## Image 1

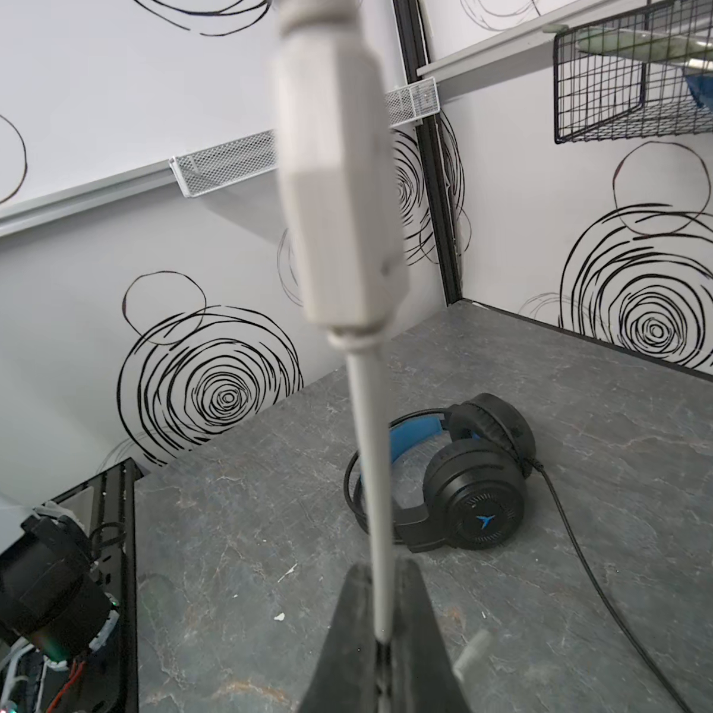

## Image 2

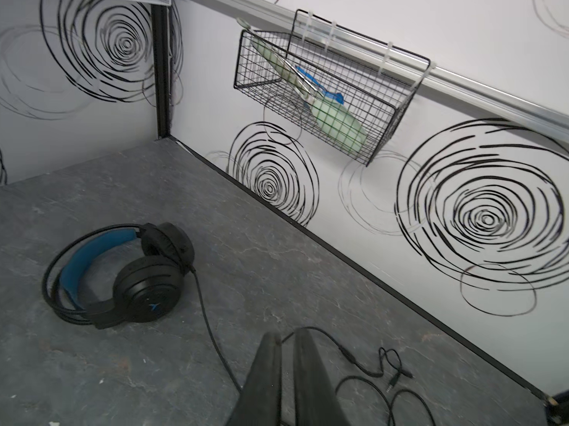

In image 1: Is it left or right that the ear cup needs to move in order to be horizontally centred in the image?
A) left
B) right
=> A) left
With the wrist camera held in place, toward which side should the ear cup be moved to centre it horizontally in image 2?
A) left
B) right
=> B) right
